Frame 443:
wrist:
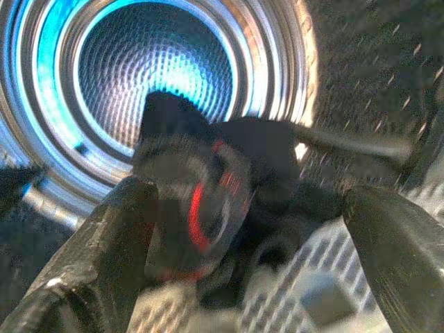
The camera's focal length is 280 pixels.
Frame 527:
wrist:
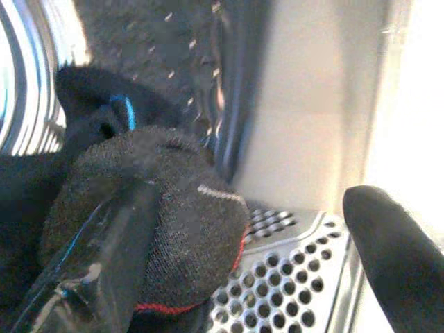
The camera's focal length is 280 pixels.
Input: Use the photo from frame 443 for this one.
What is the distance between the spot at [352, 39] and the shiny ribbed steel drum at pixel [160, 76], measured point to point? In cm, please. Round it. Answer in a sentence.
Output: The distance is about 37 cm.
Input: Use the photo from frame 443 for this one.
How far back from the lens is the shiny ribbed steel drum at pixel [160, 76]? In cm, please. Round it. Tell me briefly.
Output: 59 cm, roughly.
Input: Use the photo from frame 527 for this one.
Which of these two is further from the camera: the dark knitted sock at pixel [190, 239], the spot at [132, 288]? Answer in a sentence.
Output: The dark knitted sock at pixel [190, 239] is the farther one.
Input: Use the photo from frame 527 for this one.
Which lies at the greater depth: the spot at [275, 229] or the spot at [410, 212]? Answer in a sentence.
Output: My answer is the spot at [275, 229].
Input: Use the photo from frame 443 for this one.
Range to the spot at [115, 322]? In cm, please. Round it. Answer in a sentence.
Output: I'd estimate 6 cm.
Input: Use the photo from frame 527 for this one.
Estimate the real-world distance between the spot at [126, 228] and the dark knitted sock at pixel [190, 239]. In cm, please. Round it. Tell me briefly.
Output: Just about 4 cm.
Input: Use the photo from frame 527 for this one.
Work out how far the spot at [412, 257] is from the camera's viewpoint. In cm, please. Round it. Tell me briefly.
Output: Around 7 cm.
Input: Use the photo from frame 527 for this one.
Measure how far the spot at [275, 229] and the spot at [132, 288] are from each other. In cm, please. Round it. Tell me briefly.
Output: About 11 cm.
